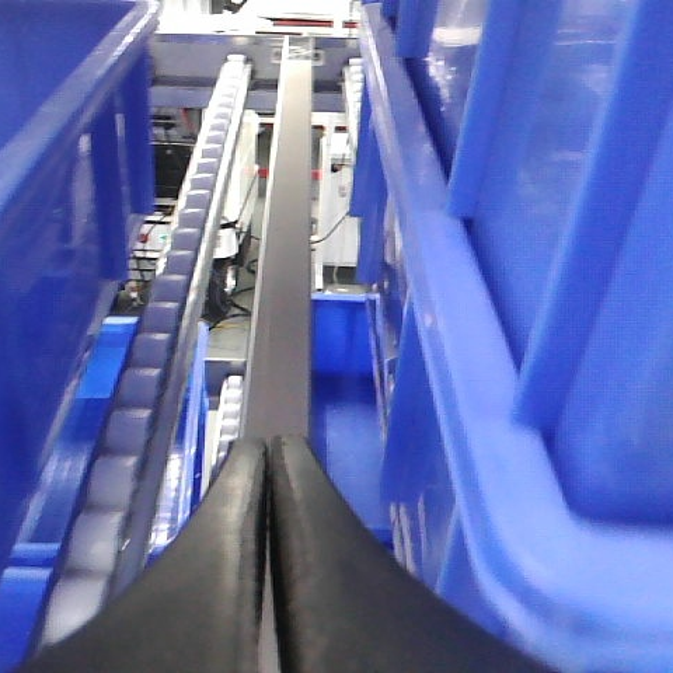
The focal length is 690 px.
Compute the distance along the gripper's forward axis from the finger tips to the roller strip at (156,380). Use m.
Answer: Moving straight along its axis, the tool tip reaches the level of the roller strip at (156,380) after 0.280 m.
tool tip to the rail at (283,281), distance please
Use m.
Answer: Right now, the rail at (283,281) is 0.388 m from the gripper tips.
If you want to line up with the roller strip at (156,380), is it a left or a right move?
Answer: Horizontally, the roller strip at (156,380) is offset from the gripper to the left.
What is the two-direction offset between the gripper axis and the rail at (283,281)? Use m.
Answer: The in-plane displacement from the gripper axis to the rail at (283,281) amounts to 0.017 m right and 0.089 m down.
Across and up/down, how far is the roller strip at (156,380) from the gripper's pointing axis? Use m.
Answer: In the end effector's frame, pointing the fingers straight at the roller strip at (156,380) calls for a shift of 0.064 m left and 0.120 m down.
